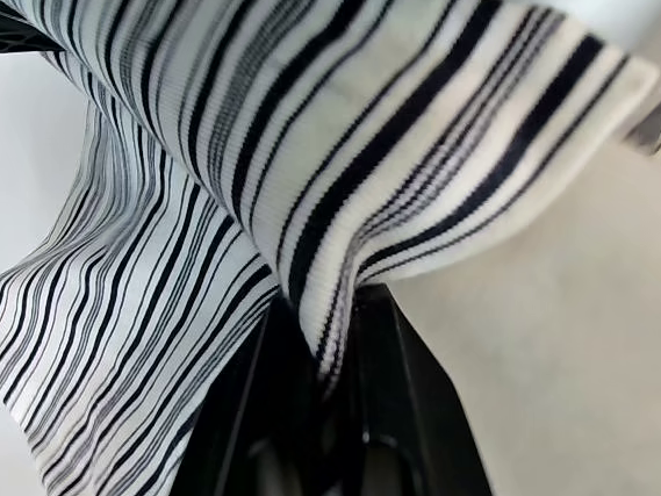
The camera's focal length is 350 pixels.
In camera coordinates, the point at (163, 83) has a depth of 3.2 inches.
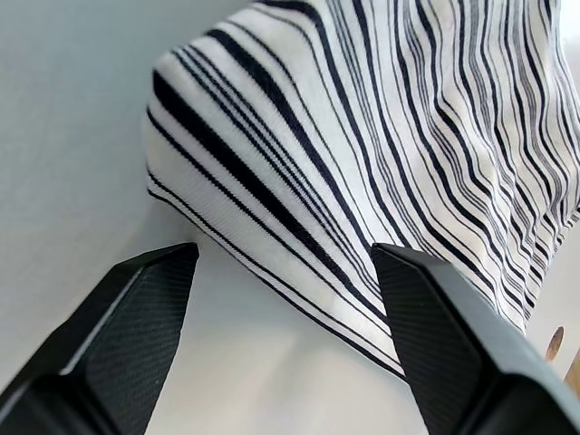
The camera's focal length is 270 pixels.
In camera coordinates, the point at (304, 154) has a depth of 3.2 inches.
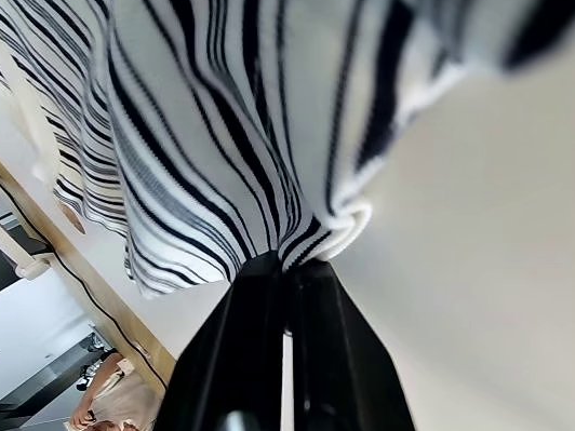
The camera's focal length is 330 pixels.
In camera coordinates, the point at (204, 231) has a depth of 4.4 inches.
